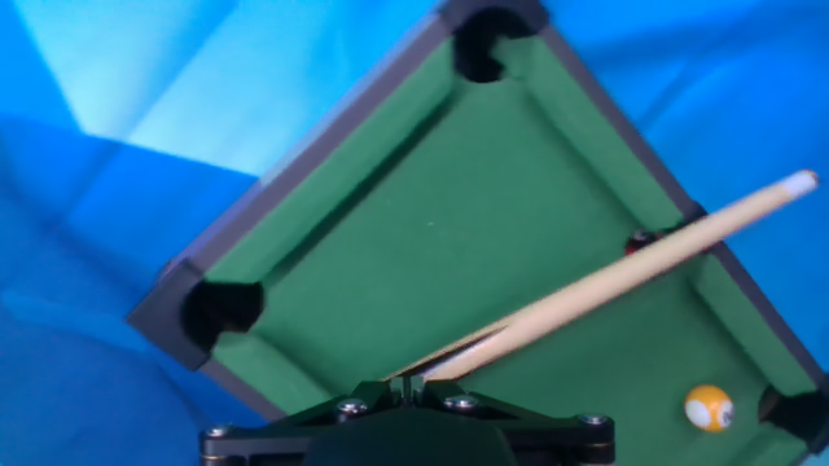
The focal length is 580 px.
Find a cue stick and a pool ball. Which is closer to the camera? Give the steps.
Cue stick: pixel (622, 271), depth ≈ 29.0 cm
Pool ball: pixel (706, 408), depth ≈ 33.2 cm
Comparison: 29.0 < 33.2
Closer: cue stick
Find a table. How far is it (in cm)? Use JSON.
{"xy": [428, 221], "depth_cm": 29.5}
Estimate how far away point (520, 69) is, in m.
0.280
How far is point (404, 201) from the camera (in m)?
0.290
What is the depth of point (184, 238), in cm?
32.4
